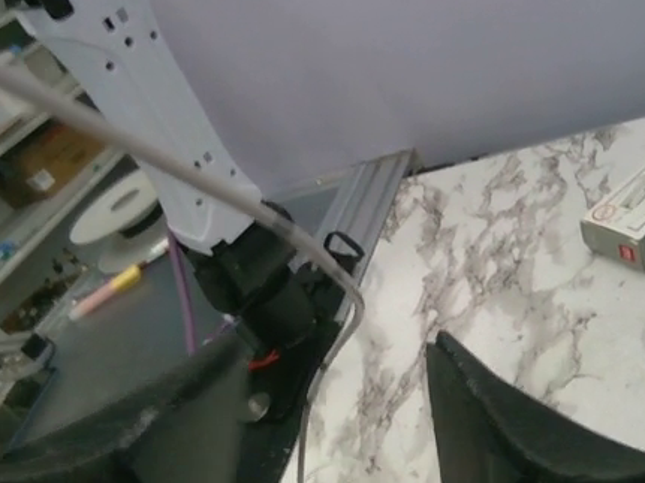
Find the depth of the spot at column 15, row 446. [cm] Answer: 67.1 centimetres.
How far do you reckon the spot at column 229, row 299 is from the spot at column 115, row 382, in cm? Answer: 26.7 centimetres.
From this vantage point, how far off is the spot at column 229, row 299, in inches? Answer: 19.1 inches.
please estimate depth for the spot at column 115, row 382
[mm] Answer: 670 millimetres.
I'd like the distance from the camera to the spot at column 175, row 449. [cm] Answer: 8.8 centimetres.
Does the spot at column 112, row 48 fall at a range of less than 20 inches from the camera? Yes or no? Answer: Yes.
